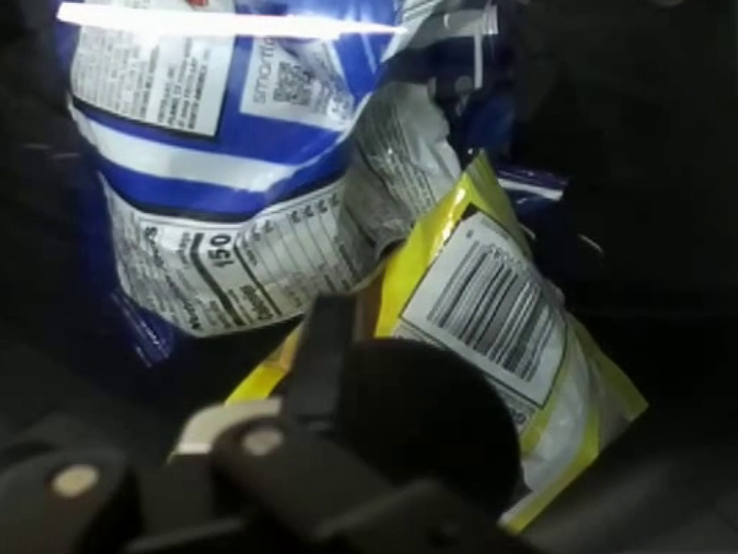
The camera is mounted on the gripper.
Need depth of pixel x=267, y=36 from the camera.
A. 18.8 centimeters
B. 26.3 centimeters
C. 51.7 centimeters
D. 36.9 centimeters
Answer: B.
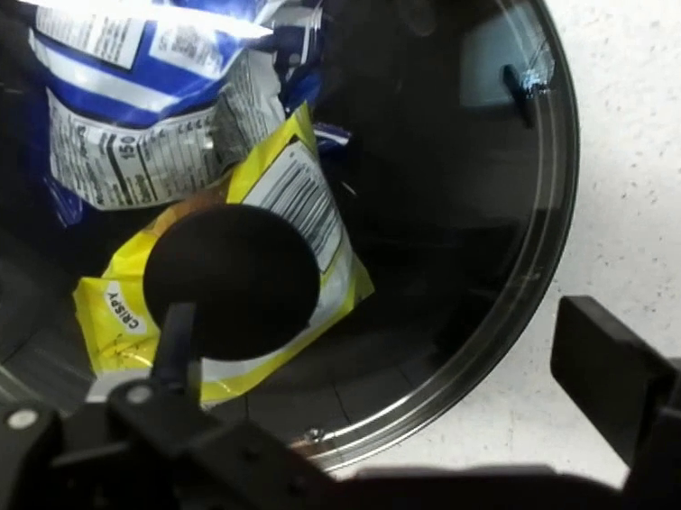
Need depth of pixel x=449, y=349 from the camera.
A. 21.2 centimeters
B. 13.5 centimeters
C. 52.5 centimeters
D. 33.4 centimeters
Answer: D.
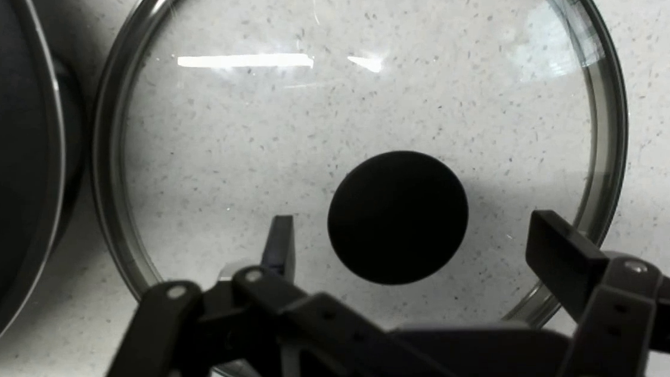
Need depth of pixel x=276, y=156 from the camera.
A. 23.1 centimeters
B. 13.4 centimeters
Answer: A.
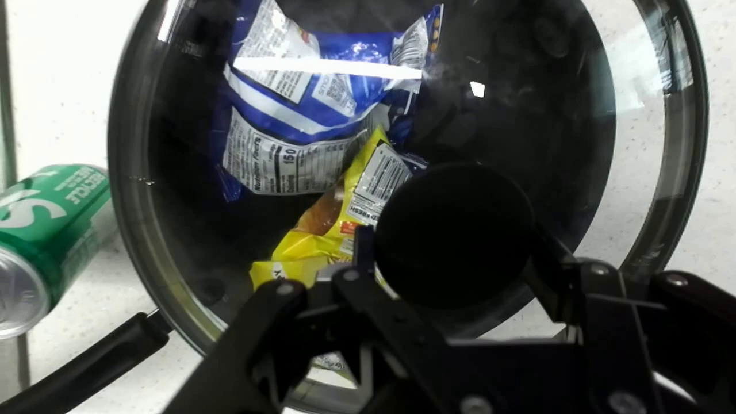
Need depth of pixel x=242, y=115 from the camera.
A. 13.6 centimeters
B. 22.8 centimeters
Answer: B.
